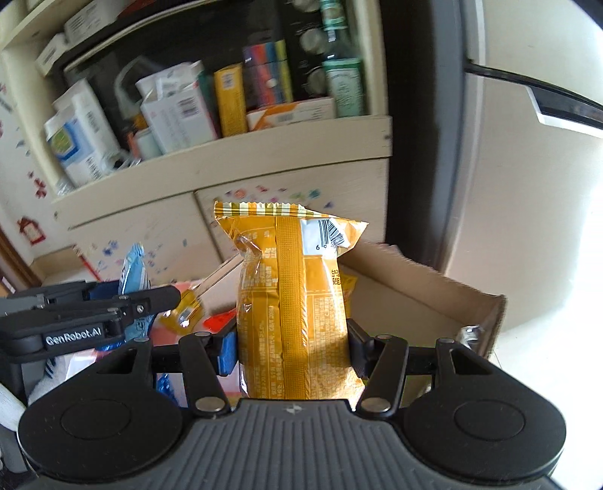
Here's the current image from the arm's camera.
Question: 0.5 metres: is the open cardboard box near [433, 297] farther than that from the camera? True or false?
Answer: False

Question: How much distance separates the camera from point [267, 268] (m)?
Answer: Looks like 0.114 metres.

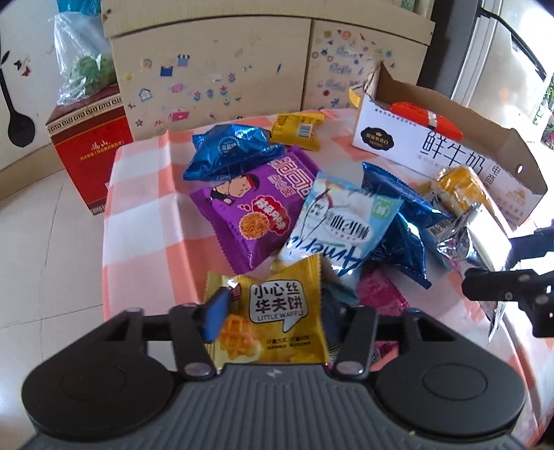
Question: 0.3 metres: is the purple noodle snack bag near [249, 215] farther than that from the camera? True or false?
Answer: False

Question: How much distance separates the camera from the blue foil bag near [232, 152] (m)?
Answer: Looks like 0.224 metres.

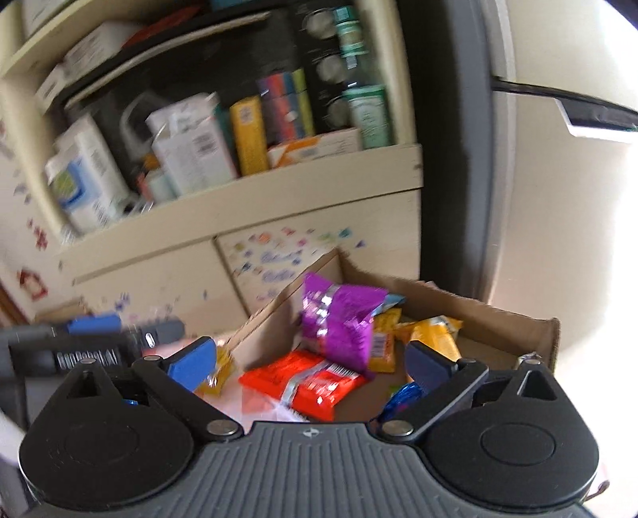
Question: 0.19 metres: is the purple snack bag near [339, 323] farther than that from the camera? True or false?
Answer: True

Question: How much distance separates the camera from the grey fridge near [558, 199] (m)?
Answer: Looks like 0.255 metres.

